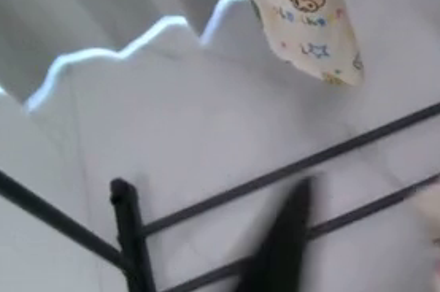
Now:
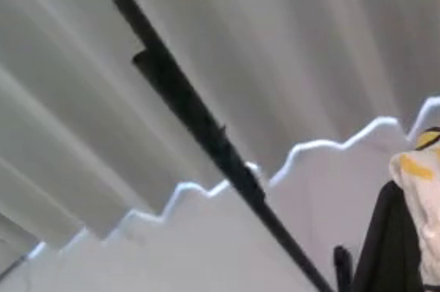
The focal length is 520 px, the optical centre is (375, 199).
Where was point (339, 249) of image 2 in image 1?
[117, 183]
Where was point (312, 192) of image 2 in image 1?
[82, 117]
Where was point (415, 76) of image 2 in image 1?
out of view
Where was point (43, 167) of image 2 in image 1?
out of view
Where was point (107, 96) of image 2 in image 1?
out of view
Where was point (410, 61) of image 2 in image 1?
out of view
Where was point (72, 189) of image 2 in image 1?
out of view
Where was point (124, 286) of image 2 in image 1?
out of view
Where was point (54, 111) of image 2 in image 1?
out of view
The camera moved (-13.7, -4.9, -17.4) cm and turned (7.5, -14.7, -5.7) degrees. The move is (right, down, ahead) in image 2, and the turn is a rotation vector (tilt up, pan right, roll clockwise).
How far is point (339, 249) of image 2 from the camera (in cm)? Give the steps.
Same point in image 1: (117, 183)
Lens distortion: small
Without the rotation = (117, 183) rotated by (-7.5, 14.7, 5.7) degrees = (266, 233)
Disparity in x = 266 − 339 = -73 px
Pixels from centre = 266 − 375 = -109 px
Depth = (focal length × move right − pixels from centre × move ahead) ÷ disparity = (520 × (-13.7) − (-109) × (-17.4)) ÷ (-73) = (-7124 − 1896.6) ÷ (-73) = -9020.6 ÷ (-73) = 123.6 cm
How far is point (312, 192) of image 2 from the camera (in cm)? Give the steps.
Same point in image 1: (82, 117)
Lens distortion: small
Without the rotation = (82, 117) rotated by (-7.5, 14.7, 5.7) degrees = (246, 171)
Disparity in x = 246 − 312 = -66 px
Pixels from centre = 246 − 375 = -129 px
Depth = (focal length × move right − pixels from centre × move ahead) ÷ disparity = (520 × (-13.7) − (-129) × (-17.4)) ÷ (-66) = (-7124 − 2244.6) ÷ (-66) = -9368.6 ÷ (-66) = 141.9 cm
